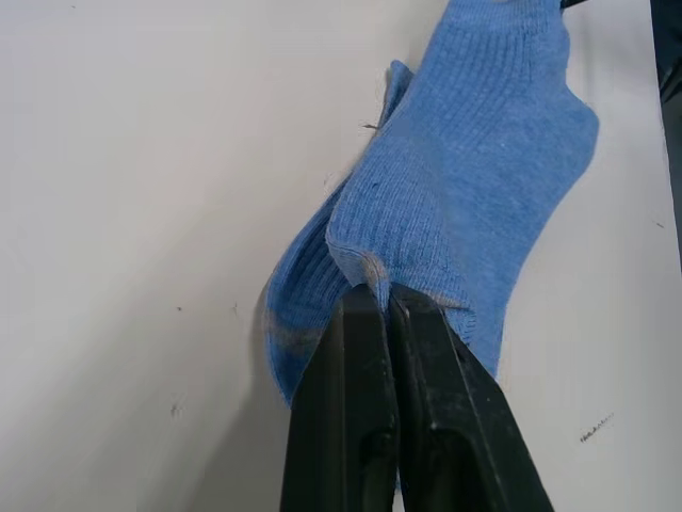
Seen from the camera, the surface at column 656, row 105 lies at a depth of 29 centimetres.
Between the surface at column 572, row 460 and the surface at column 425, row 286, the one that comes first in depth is the surface at column 425, row 286.
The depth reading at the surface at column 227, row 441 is 11 centimetres.
